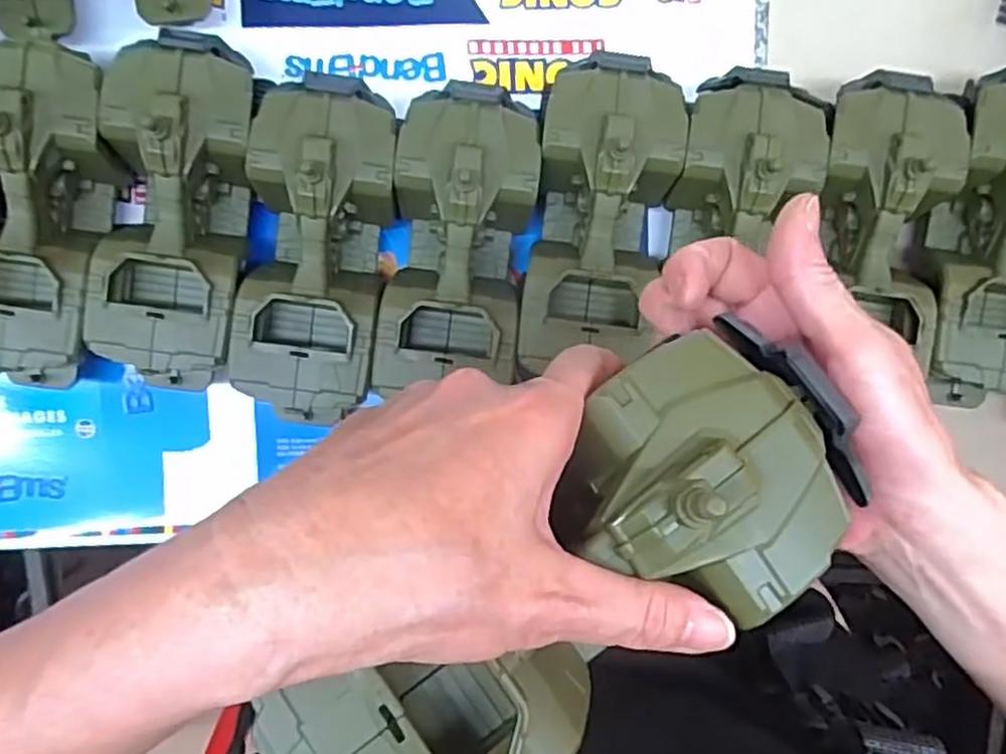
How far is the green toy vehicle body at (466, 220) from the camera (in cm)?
42.6
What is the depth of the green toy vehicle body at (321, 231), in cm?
42.4
